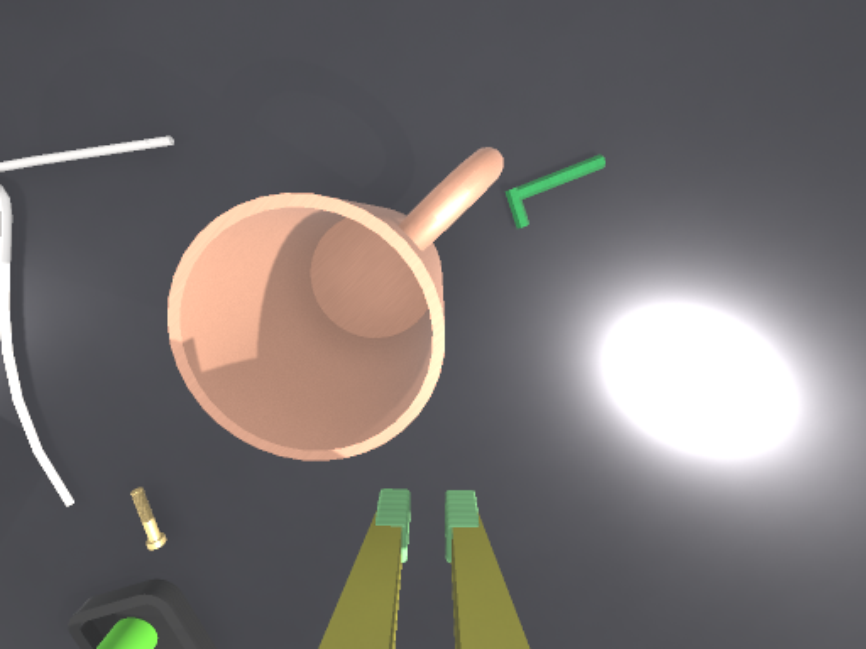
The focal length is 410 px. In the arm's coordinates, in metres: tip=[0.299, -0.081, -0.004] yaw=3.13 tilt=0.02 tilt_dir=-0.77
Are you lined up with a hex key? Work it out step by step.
Hex key: at (548, 183)
Where the gripper would land: (432, 391)
Gap right in the image ≈ 0.051 m
Gap up in the image ≈ 0.106 m
Image right, in the arm's axes = (cos(yaw), sin(yaw)) = (cos(3.13), sin(3.13)) = (-1.000, 0.012)
Image up, in the arm's axes = (-sin(yaw), cos(yaw)) = (-0.012, -1.000)
Move = gap right · image right + gap up · image up = 0.051 · (-1.000, 0.012) + 0.106 · (-0.012, -1.000) = (-0.052, -0.105) m
Goal = tip + move = (0.299, -0.081) + (-0.052, -0.105) = (0.247, -0.186) m
Distance to move = √((-0.052)² + (-0.105)²) = 0.117 m
Lined up (within 0.02 m)? 0.117 ≥ 0.02, so no
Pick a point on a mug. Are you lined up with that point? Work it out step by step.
Mug: at (318, 315)
Where the gripper would land: (432, 391)
Gap right in the image ≈ -0.056 m
Gap up in the image ≈ 0.043 m
Image right, in the arm's axes = (cos(yaw), sin(yaw)) = (cos(3.13), sin(3.13)) = (-1.000, 0.012)
Image up, in the arm's axes = (-sin(yaw), cos(yaw)) = (-0.012, -1.000)
Move = gap right · image right + gap up · image up = -0.056 · (-1.000, 0.012) + 0.043 · (-0.012, -1.000) = (0.055, -0.044) m
Goal = tip + move = (0.299, -0.081) + (0.055, -0.044) = (0.354, -0.125) m
Distance to move = √(0.055² + (-0.044)²) = 0.070 m
Lined up (within 0.02 m)? 0.070 ≥ 0.02, so no
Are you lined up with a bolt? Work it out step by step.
Bolt: at (147, 519)
Where the gripper would land: (432, 391)
Gap right in the image ≈ -0.160 m
Gap up in the image ≈ -0.081 m
Image right, in the arm's axes = (cos(yaw), sin(yaw)) = (cos(3.13), sin(3.13)) = (-1.000, 0.012)
Image up, in the arm's axes = (-sin(yaw), cos(yaw)) = (-0.012, -1.000)
Move = gap right · image right + gap up · image up = -0.160 · (-1.000, 0.012) + (-0.081) · (-0.012, -1.000) = (0.161, 0.079) m
Goal = tip + move = (0.299, -0.081) + (0.161, 0.079) = (0.460, -0.002) m
Distance to move = √(0.161² + 0.079²) = 0.179 m
Lined up (within 0.02 m)? 0.179 ≥ 0.02, so no
